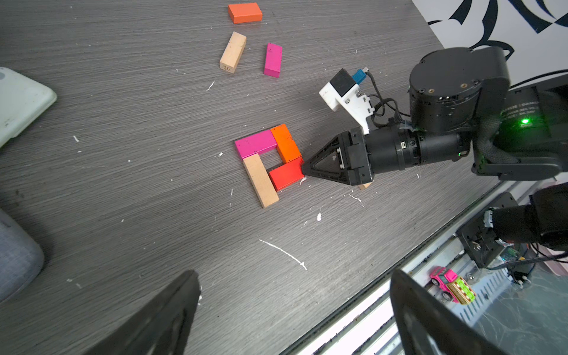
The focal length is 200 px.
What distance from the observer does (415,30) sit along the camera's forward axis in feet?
1.874

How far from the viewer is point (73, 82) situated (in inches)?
10.83

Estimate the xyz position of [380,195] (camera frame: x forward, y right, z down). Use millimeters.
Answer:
(357, 164, 42)

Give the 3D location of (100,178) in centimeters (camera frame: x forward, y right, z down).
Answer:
(24.9, -23.8, 0.9)

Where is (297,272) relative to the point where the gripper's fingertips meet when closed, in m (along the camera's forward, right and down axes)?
(0.182, 0.011, 0.083)

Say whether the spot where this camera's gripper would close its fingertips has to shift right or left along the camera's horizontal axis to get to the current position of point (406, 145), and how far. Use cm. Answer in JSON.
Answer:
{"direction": "right", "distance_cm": 14.1}

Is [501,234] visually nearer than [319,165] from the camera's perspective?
No

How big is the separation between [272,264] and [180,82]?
0.300 metres

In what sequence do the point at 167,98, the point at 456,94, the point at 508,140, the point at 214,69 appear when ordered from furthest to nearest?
1. the point at 214,69
2. the point at 167,98
3. the point at 508,140
4. the point at 456,94

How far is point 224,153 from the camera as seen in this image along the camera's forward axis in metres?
0.303

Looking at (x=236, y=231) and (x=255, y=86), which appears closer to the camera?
(x=236, y=231)

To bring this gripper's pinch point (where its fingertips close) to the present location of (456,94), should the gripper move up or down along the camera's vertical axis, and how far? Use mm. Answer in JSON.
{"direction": "up", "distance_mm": 111}

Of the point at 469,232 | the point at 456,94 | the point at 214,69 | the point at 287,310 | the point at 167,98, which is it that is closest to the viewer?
the point at 456,94

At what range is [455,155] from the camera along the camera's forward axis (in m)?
0.232

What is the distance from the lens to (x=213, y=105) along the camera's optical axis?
32.3 cm

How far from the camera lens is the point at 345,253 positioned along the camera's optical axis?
30.6 cm

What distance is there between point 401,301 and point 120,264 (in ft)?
0.937

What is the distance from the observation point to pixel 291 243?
11.34 inches

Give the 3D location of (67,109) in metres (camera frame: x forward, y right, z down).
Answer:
(0.263, -0.295, -0.076)

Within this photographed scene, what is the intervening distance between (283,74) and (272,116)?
9.4 cm

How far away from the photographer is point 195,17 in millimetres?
368

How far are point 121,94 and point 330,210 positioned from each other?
354mm

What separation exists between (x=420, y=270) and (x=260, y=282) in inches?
10.50

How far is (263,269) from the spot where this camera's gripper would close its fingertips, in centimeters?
19.0

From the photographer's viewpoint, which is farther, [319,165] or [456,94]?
[319,165]

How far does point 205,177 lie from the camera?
284 millimetres

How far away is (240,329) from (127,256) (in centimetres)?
15.6
